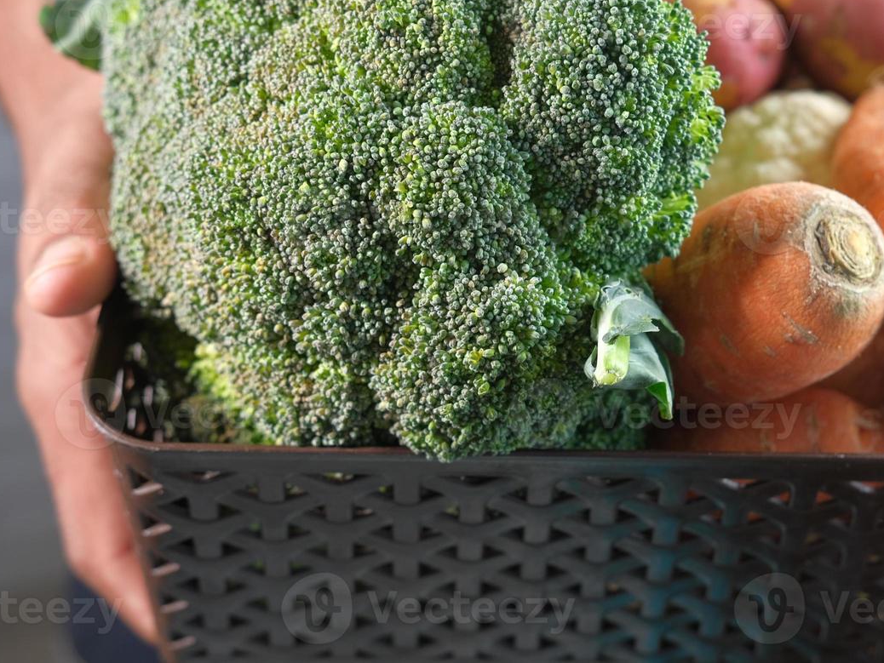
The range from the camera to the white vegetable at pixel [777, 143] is thirty-three centimetres.
